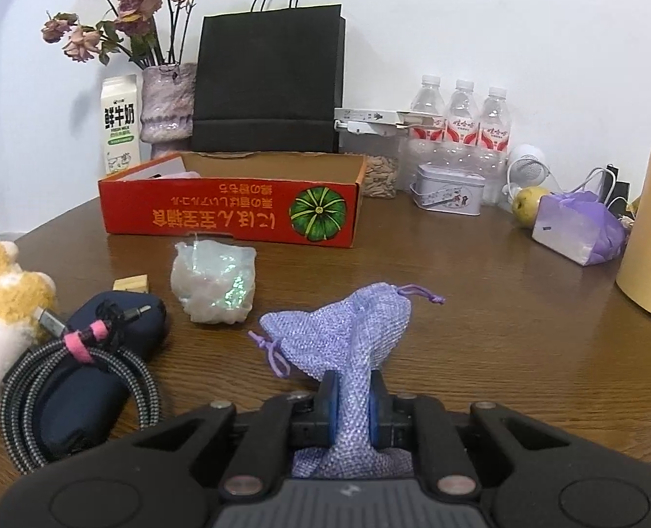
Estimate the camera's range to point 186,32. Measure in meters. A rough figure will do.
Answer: around 0.62 m
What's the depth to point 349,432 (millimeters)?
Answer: around 99 mm
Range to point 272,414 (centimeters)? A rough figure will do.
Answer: around 8 cm
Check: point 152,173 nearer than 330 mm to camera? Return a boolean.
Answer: false
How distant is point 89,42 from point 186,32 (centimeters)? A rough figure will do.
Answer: around 23 cm
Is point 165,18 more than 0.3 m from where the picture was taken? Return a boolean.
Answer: true
